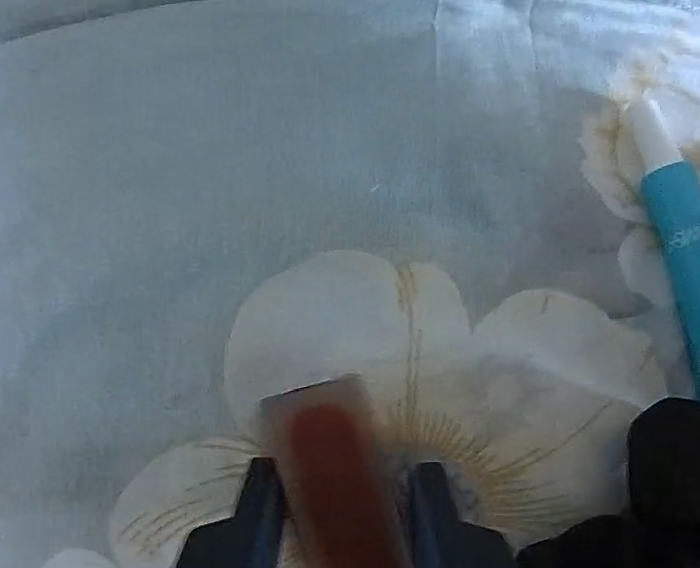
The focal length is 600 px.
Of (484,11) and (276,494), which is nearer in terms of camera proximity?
(276,494)

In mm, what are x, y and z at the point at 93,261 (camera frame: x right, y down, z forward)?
(-57, -6, 125)

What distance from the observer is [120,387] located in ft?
0.396

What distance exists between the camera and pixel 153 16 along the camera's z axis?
0.141 metres

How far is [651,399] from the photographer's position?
0.441ft

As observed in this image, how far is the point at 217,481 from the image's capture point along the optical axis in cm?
12.0

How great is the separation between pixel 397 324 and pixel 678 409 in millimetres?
68

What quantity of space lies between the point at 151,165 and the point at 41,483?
0.076 metres

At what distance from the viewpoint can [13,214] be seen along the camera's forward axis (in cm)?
12.2

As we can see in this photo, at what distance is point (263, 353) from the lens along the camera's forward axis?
0.418 ft

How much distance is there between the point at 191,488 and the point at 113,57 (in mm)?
106

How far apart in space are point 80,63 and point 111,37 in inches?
0.42

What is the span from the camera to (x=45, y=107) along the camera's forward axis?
13.0 centimetres

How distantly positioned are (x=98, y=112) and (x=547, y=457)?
0.136 m

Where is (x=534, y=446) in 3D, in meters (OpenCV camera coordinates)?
(0.043, 0.037, 0.131)

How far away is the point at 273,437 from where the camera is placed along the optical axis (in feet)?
0.392

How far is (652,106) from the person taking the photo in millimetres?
143

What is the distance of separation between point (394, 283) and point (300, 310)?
0.022 m

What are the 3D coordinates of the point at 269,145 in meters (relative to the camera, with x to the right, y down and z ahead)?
(-0.019, -0.032, 0.136)
